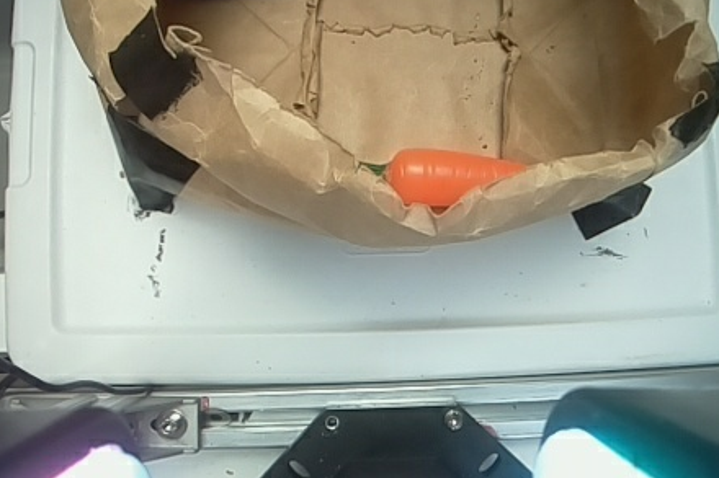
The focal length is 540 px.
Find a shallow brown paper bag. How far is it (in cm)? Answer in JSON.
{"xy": [254, 146], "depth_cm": 16.9}
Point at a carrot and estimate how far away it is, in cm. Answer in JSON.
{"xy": [448, 175], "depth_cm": 26.4}
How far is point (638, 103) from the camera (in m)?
0.27
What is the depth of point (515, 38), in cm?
28.6
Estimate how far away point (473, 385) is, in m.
0.27
